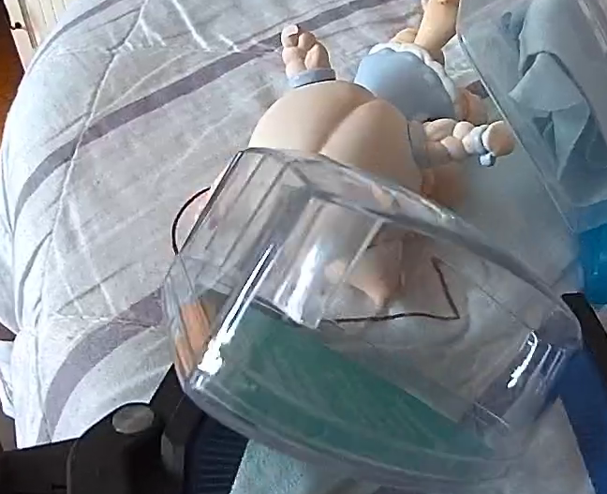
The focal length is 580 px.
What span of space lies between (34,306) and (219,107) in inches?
3.06

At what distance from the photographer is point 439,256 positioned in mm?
81

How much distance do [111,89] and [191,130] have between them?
36 mm

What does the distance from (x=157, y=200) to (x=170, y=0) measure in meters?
0.099

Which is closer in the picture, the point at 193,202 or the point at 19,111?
the point at 193,202

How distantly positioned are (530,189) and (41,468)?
13.0 centimetres

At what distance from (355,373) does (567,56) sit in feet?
0.260

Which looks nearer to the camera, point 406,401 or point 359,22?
point 406,401

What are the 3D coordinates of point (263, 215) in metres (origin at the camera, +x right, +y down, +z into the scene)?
(-0.006, -0.005, 0.083)

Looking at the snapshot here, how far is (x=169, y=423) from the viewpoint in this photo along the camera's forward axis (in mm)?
85

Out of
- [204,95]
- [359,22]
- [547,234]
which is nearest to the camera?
[547,234]

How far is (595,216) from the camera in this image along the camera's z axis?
0.121 metres

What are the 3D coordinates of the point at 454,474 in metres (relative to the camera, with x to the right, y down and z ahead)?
(0.022, 0.036, 0.082)

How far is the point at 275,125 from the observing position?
0.118 meters

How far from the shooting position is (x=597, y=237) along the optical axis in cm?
12.4

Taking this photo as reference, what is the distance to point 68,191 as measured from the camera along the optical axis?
14.9 cm

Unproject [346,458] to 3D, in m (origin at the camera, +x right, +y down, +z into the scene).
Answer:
(0.005, 0.030, 0.078)

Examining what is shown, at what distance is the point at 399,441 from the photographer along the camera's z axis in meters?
0.078

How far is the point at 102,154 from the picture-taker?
0.156 metres

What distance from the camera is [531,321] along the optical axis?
0.086 metres

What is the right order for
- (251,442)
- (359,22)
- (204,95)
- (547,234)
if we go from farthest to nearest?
(359,22)
(204,95)
(547,234)
(251,442)

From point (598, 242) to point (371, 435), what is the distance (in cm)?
8.0

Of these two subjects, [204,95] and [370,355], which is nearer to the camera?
[370,355]
